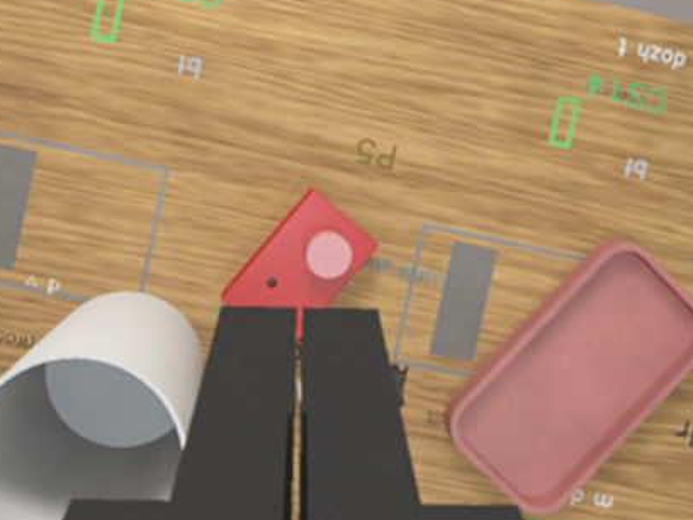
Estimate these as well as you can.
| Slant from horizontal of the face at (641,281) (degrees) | 0 |
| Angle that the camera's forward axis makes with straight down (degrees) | 11 |
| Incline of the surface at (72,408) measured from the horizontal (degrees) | 0 |
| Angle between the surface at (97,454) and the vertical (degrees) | 1 |
